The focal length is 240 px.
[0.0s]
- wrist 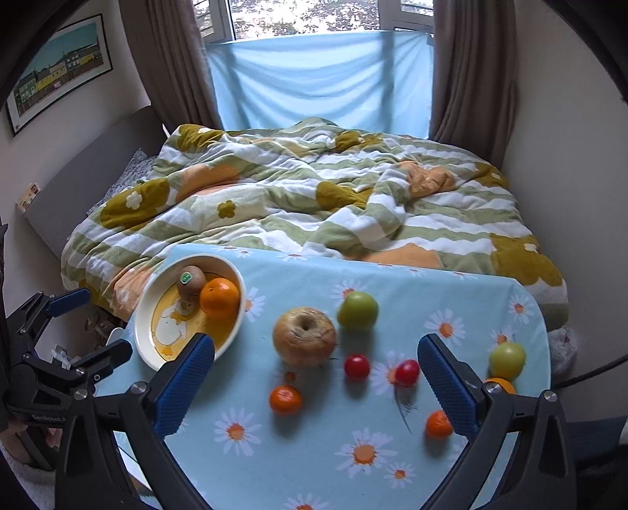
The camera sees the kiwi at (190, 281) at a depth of thirty-three centimetres.
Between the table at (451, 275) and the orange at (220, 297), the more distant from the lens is the table.
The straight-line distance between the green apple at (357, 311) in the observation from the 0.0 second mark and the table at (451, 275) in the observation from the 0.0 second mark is nineteen centimetres.
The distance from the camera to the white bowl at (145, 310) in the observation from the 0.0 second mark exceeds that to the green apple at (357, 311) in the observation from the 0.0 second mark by five centimetres.
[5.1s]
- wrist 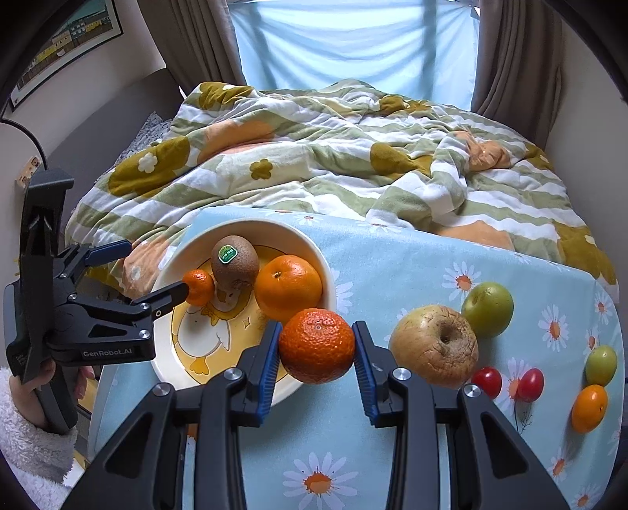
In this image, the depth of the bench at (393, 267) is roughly twenty-four centimetres.
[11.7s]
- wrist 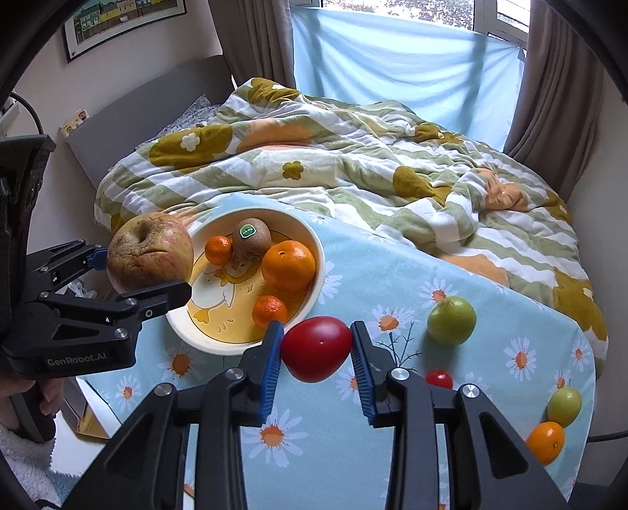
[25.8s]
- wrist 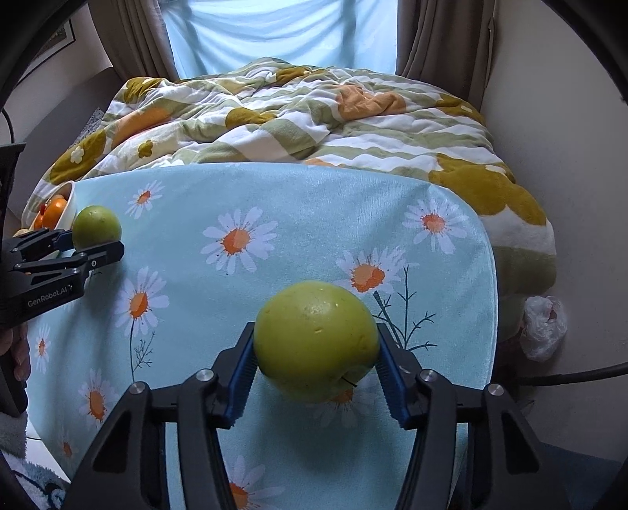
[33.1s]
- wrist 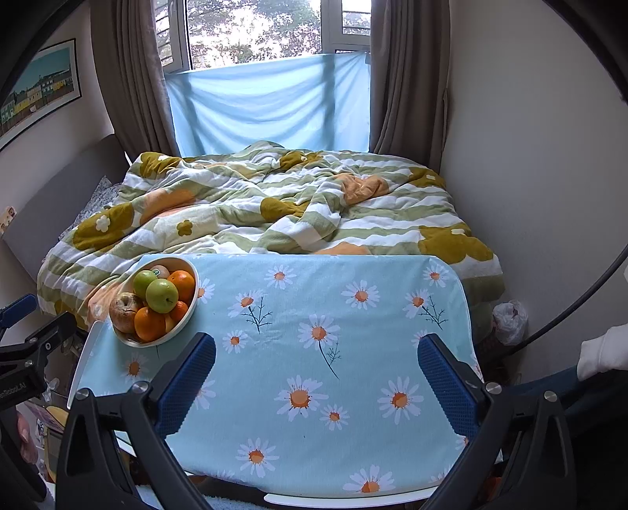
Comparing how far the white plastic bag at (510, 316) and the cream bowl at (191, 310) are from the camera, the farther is the white plastic bag.
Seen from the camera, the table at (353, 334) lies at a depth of thirty-five centimetres.
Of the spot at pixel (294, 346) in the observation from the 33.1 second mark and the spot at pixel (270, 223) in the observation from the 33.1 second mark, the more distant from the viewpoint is the spot at pixel (270, 223) in the observation from the 33.1 second mark.
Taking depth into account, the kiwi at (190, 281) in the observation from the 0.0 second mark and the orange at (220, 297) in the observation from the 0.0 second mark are seven centimetres apart.
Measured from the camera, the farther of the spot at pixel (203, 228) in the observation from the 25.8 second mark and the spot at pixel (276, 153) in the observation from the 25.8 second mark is the spot at pixel (276, 153) in the observation from the 25.8 second mark.
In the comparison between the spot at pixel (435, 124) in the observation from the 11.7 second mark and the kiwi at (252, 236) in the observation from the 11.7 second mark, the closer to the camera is the kiwi at (252, 236) in the observation from the 11.7 second mark.
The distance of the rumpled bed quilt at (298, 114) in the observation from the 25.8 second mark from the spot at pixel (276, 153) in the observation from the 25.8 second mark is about fourteen centimetres.
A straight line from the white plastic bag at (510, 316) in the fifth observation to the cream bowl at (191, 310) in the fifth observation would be ninety-one centimetres long.
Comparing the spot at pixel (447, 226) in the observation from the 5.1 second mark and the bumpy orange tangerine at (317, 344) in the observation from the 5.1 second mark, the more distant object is the spot at pixel (447, 226) in the observation from the 5.1 second mark.
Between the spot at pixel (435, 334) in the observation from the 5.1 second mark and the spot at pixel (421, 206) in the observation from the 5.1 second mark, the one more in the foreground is the spot at pixel (435, 334) in the observation from the 5.1 second mark.
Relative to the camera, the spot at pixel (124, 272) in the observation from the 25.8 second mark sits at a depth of seventeen centimetres.
